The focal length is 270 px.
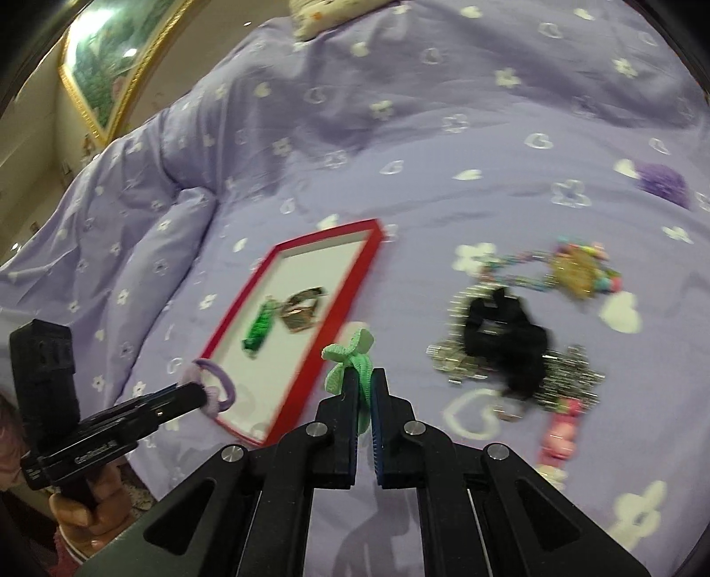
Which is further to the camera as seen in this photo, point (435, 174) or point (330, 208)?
point (330, 208)

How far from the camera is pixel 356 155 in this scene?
47.4 centimetres

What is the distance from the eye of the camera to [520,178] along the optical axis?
270 millimetres

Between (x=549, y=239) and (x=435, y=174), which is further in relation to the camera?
(x=435, y=174)

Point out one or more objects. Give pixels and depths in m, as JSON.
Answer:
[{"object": "purple bedspread", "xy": [444, 133], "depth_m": 0.386}]

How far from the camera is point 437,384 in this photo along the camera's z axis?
0.187 meters

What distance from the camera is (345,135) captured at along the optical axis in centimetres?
46.5

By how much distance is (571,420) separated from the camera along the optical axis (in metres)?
0.115

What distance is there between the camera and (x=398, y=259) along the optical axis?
0.988ft

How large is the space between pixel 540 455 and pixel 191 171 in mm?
999

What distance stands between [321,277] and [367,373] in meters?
0.251

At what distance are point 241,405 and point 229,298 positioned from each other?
24.8 cm

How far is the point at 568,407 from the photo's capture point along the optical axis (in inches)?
4.75

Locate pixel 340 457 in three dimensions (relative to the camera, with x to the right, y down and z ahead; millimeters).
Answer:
(-6, 45, 71)

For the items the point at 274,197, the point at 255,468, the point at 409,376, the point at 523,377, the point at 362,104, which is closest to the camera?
the point at 255,468

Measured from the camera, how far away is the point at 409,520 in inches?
4.67

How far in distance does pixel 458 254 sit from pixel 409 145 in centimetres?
27.9

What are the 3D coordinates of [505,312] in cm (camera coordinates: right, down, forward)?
(9.7, 0.5, 16.5)
